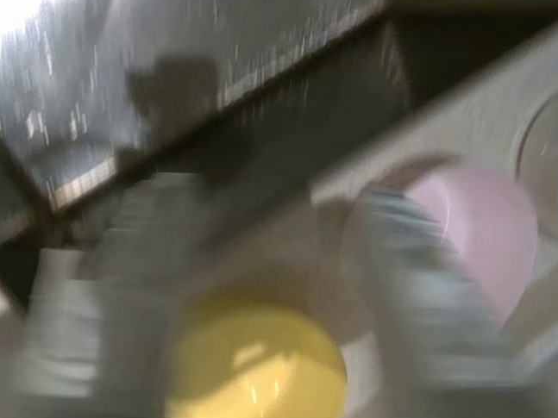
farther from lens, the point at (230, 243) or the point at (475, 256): The point at (475, 256)
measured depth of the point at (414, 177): 353 millimetres
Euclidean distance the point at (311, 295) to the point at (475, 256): 116 millimetres
